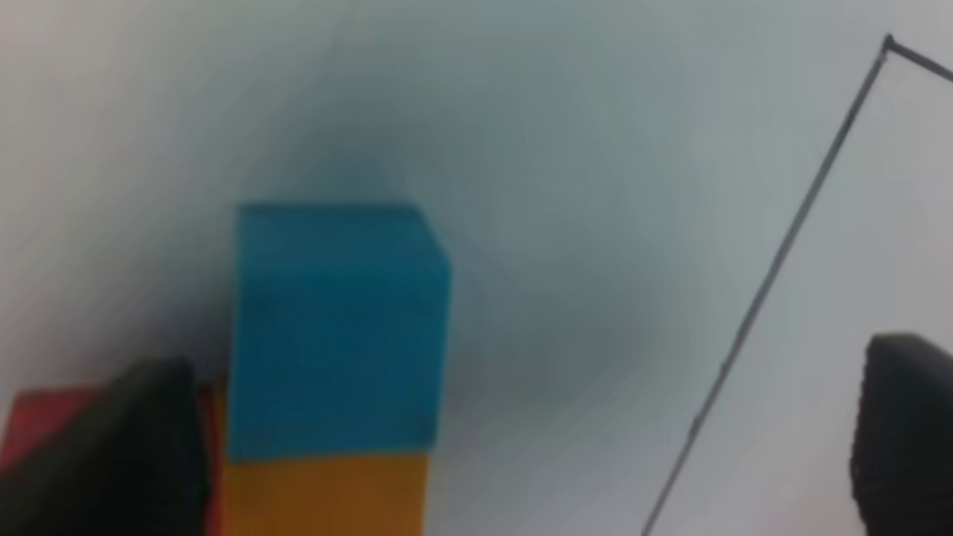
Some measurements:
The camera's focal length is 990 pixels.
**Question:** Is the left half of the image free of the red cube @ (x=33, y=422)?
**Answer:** no

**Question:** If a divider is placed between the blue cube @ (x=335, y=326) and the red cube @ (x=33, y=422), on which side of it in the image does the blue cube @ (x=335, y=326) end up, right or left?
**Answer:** right

